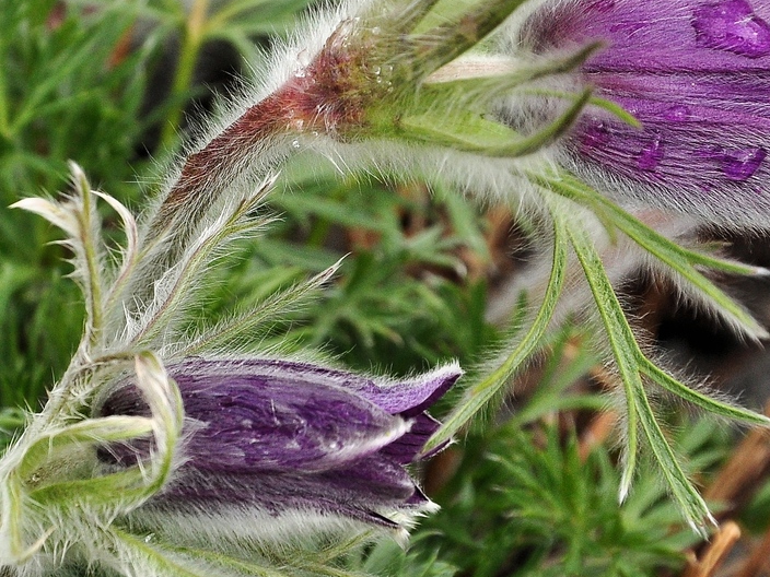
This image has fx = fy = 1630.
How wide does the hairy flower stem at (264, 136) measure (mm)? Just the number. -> 5
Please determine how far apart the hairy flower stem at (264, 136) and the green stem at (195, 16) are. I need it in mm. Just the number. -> 57
